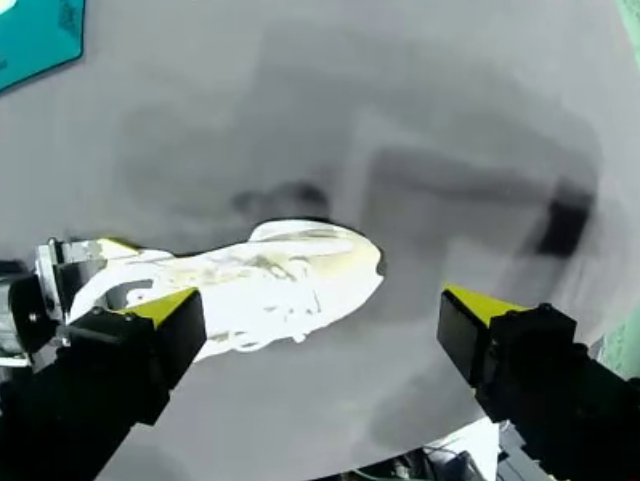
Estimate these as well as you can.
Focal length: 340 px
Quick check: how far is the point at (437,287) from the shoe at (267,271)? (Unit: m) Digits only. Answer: 0.208
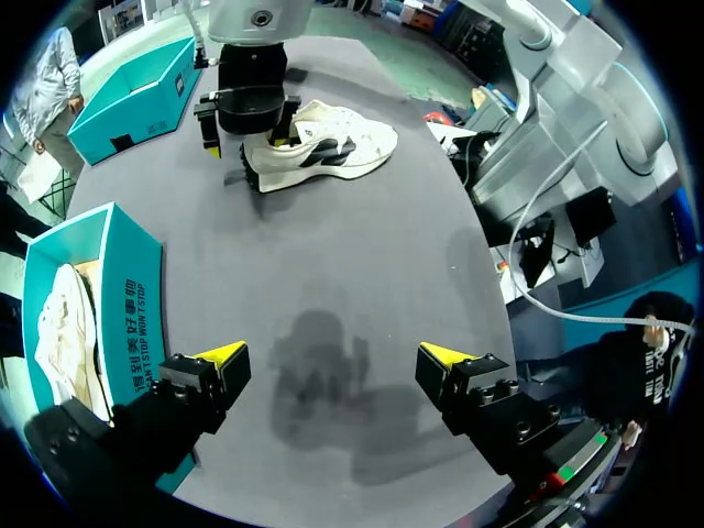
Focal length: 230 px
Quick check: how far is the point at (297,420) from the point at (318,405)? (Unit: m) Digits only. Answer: 0.039
